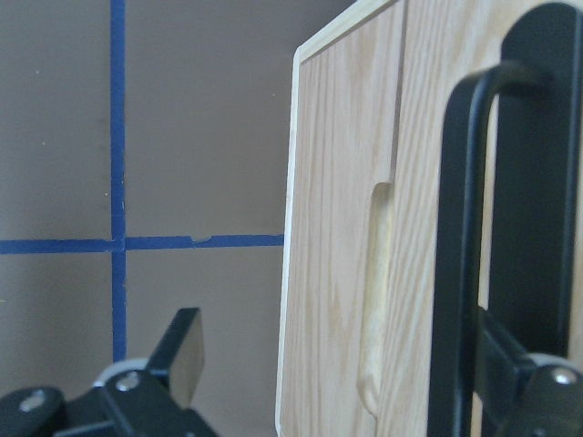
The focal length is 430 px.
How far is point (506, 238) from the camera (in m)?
0.144
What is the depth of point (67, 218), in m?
0.310
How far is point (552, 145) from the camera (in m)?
0.128
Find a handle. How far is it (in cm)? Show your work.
Pixel: (455, 274)
Opposite edges: (427, 417), (502, 62)
Size in pixels = √((502 - 427)² + (417 - 62)²) = 363 px
Physical size ≈ 11.5 cm
Distance from the camera = focal length · physical size / size in pixels = 430 · 11.5 / 363 = 13.6 cm
